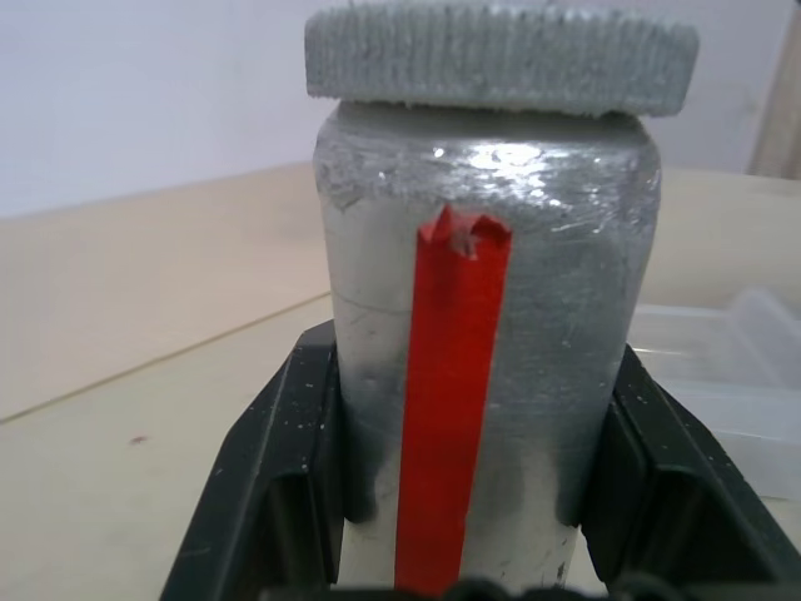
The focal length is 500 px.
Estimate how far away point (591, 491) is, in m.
0.072
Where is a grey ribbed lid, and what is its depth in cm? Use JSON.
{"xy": [516, 56], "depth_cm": 5.4}
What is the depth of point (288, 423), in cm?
6.4
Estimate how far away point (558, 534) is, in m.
0.073
